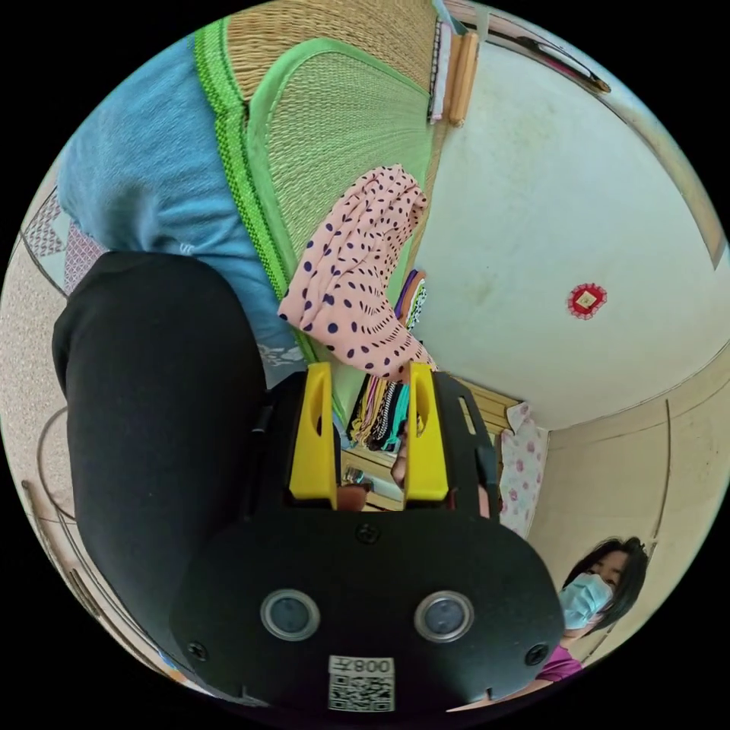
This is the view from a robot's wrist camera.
Find the distance between the spot at pixel <295, 198> and the camera. In feet, please.
The picture puts the spot at pixel <295, 198> at a depth of 0.4 ft.
I'd like the distance from the camera to the spot at pixel <547, 317>. In feet, please.
The camera is separated from the spot at pixel <547, 317> by 4.4 ft.
Please tell me the depth of the spot at pixel <467, 357> as seen from the camera. In feet, please.
In this image, the depth of the spot at pixel <467, 357> is roughly 7.5 ft.
Estimate how far from the lens the spot at pixel <434, 229> is. In feet, please.
The estimated depth of the spot at pixel <434, 229> from the camera is 3.9 ft.
What's the distance from my viewpoint to the spot at pixel <543, 460>? In feet, please.
Seen from the camera, the spot at pixel <543, 460> lies at a depth of 7.8 ft.
How far into the scene is the spot at pixel <504, 515>, counting from the camera? In feet, please.
The spot at pixel <504, 515> lies at roughly 6.1 ft from the camera.
How far is the spot at pixel <484, 303> from me, looking through this camera? In feet, please.
Along the camera's viewing axis, the spot at pixel <484, 303> is 5.1 ft out.
